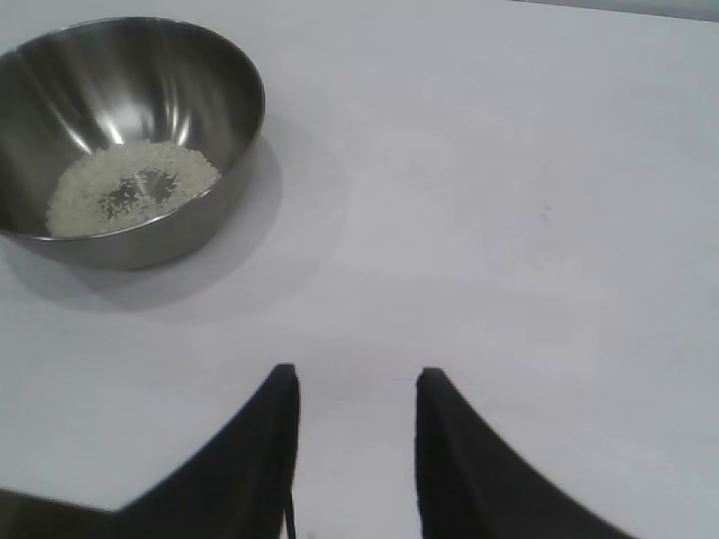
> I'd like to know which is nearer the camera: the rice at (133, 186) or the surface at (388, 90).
rice at (133, 186)
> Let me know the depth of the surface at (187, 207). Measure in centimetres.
26.0
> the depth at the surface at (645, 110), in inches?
15.3
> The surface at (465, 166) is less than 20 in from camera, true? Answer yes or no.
yes
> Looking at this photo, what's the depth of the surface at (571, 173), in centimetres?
35.4
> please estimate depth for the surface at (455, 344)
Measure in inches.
11.3
